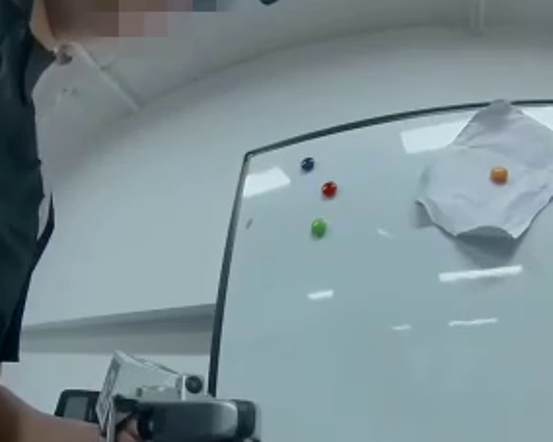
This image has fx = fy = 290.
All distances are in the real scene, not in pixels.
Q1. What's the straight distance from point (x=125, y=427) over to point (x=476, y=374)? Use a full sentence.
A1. Measured in 3D, the distance from point (x=125, y=427) to point (x=476, y=374) is 0.406 m.

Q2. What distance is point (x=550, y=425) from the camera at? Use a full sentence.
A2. From the viewpoint of this photo, point (x=550, y=425) is 0.205 m away.

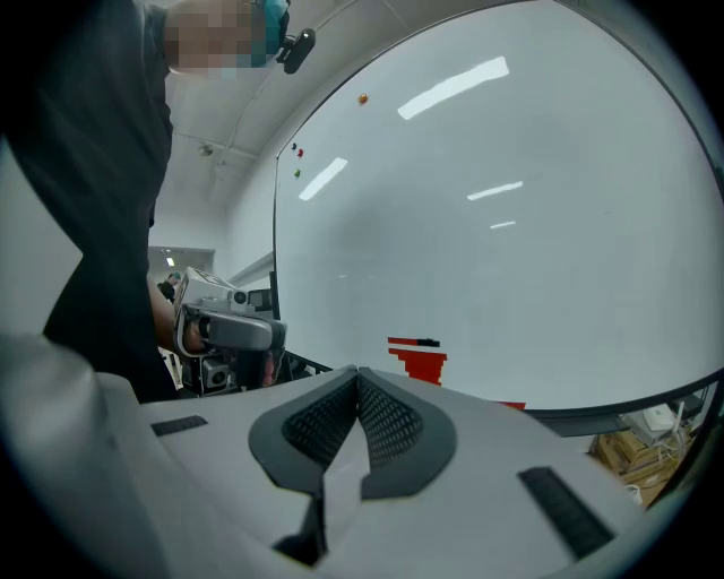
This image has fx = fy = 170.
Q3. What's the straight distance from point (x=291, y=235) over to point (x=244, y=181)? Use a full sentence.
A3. Measured in 3D, the distance from point (x=291, y=235) to point (x=244, y=181) is 2.661 m.

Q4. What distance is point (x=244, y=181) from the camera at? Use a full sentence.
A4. From the viewpoint of this photo, point (x=244, y=181) is 2.084 m away.

